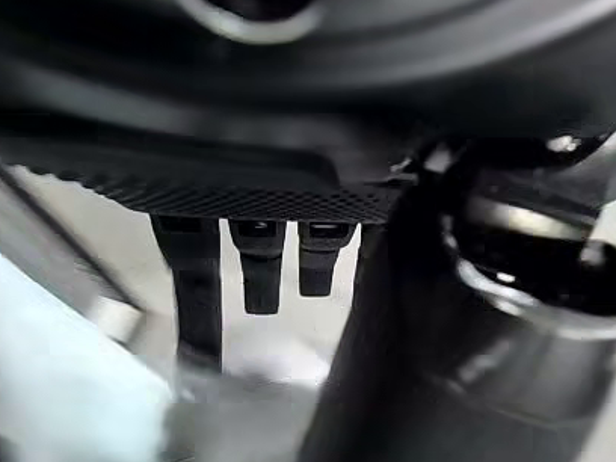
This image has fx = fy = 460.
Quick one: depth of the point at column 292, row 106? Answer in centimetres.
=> Approximately 5.5 centimeters.
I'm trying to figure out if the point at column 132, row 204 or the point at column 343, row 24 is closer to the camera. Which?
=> The point at column 343, row 24 is the nearer one.
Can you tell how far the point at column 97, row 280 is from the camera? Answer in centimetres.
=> About 90.2 centimeters from the camera.
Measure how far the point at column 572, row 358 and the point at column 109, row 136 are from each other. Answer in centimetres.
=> 6.3 centimeters or so.
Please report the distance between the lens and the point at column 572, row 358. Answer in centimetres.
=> It's roughly 5.4 centimeters from the lens.
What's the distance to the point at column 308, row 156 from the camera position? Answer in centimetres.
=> The depth is 6.1 centimeters.
